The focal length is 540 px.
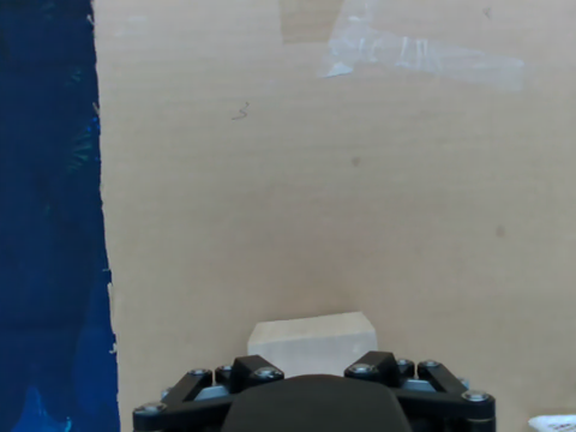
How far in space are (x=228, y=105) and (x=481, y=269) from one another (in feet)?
0.577

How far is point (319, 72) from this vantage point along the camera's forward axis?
318 mm

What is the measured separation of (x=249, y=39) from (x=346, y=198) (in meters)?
0.109

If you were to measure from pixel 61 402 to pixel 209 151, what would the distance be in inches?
6.50

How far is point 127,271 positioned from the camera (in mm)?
315

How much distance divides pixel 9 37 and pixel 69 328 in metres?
0.171

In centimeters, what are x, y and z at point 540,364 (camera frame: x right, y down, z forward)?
(14.7, 8.7, 30.9)

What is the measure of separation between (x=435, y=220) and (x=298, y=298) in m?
0.092

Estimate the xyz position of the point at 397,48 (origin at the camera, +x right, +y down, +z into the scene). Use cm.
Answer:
(6.5, -9.8, 31.8)

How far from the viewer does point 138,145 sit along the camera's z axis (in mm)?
318

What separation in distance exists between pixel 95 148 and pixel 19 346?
0.395 feet

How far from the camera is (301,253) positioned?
313 mm

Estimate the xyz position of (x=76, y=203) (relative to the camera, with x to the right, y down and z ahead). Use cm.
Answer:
(-12.1, -0.7, 32.0)

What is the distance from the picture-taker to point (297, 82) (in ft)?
1.041

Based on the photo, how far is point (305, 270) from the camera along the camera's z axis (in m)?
0.312

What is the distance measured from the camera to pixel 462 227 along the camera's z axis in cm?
31.3

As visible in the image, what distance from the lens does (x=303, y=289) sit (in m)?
0.312

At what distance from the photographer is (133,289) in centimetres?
31.4
